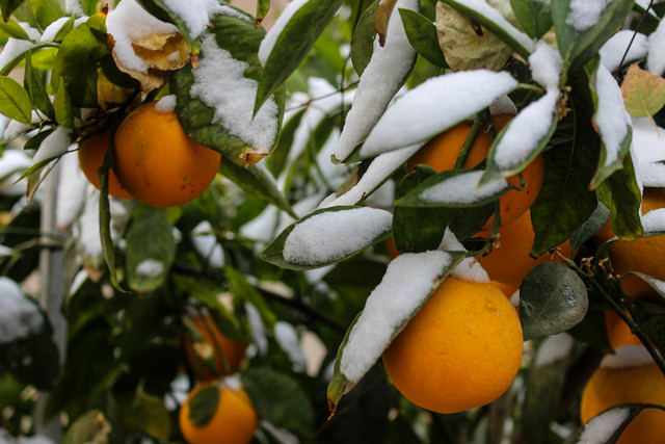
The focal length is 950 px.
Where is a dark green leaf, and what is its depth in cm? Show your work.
Location: (149, 250)
Opposite edges: (144, 291), (154, 207)
Span in the image = sqrt((154 - 144)**2 + (291 - 207)**2) = 85 px
Physical span ~ 7.6 cm
Distance = focal length * physical span / span in the image = 950 * 7.6 / 85 = 84.9 cm
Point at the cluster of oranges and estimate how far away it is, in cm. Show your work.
Location: (151, 159)
Opposite edges: (80, 145), (216, 172)
Span in the image = sqrt((216 - 80)**2 + (172 - 145)**2) = 139 px
Physical span ~ 9.1 cm
Distance = focal length * physical span / span in the image = 950 * 9.1 / 139 = 62.2 cm
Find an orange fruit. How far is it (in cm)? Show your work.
Location: (457, 348)
Opposite edges: (405, 396), (508, 302)
Span in the image = sqrt((508 - 405)**2 + (396 - 302)**2) = 139 px
Physical span ~ 7.4 cm
Distance = focal length * physical span / span in the image = 950 * 7.4 / 139 = 50.6 cm
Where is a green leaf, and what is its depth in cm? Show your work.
Location: (238, 123)
Opposite edges: (227, 16), (229, 159)
Span in the image = sqrt((229 - 227)**2 + (159 - 16)**2) = 143 px
Physical span ~ 9.0 cm
Distance = focal length * physical span / span in the image = 950 * 9.0 / 143 = 59.8 cm
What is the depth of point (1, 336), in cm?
89.5
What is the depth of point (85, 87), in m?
0.62
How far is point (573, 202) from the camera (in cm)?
53.9
